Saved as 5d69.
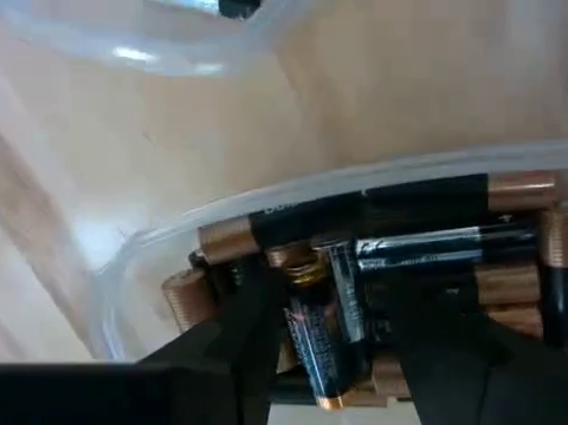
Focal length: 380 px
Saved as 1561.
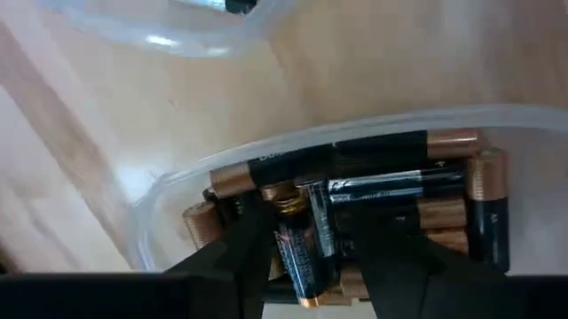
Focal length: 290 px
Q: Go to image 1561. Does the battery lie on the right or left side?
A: right
